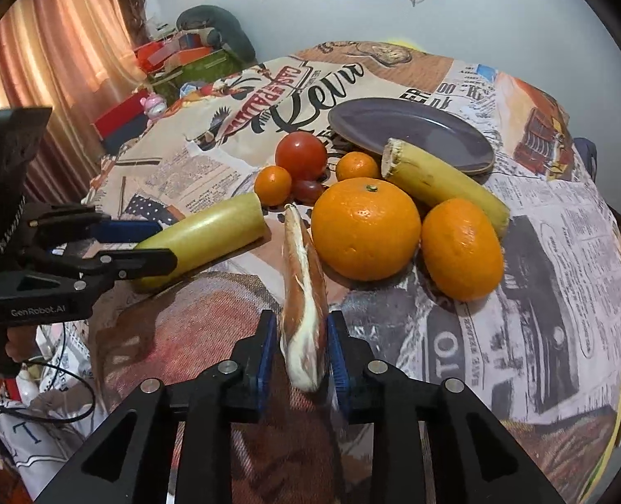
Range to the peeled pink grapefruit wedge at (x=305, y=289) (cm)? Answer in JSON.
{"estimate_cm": 9.9}
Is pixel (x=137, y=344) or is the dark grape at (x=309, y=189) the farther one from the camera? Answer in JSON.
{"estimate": "dark grape at (x=309, y=189)"}
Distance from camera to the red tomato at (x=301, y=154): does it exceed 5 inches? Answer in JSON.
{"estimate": true}
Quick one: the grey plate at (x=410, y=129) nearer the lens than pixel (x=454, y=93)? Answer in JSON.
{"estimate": true}
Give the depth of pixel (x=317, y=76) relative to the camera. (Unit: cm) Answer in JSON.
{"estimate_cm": 39.9}
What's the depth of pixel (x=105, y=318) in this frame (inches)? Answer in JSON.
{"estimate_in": 5.8}
